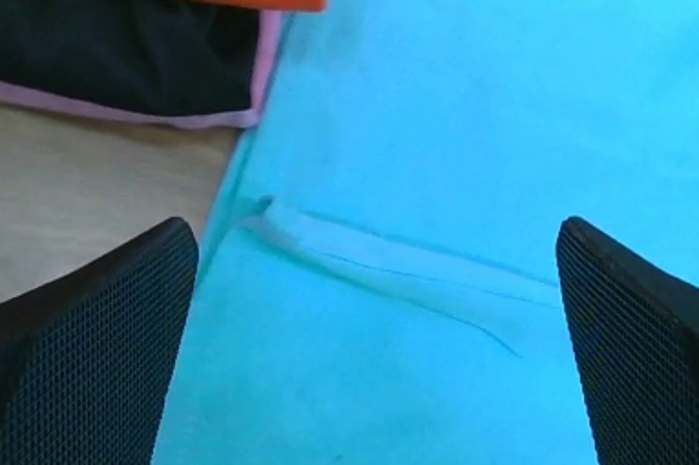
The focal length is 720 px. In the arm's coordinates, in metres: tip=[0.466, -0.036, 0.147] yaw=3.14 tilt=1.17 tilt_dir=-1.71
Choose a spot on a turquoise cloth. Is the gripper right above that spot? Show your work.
Turquoise cloth: pixel (537, 50)
Going straight down, the gripper lands at: (278, 285)
Error right in the picture ≈ 0.112 m
Error up in the picture ≈ 0.106 m
Picture right, in the arm's axes = (cos(yaw), sin(yaw)) = (cos(3.14), sin(3.14)) = (-1.000, 0.002)
Picture up, in the arm's axes = (-sin(yaw), cos(yaw)) = (-0.002, -1.000)
Move = error right · picture right + error up · picture up = 0.112 · (-1.000, 0.002) + 0.106 · (-0.002, -1.000) = (-0.112, -0.106) m
Goal = tip + move = (0.466, -0.036) + (-0.112, -0.106) = (0.354, -0.142) m
Length of the move = √((-0.112)² + (-0.106)²) = 0.154 m
Lined up (within 0.02 m)? 0.154 ≥ 0.02, so no
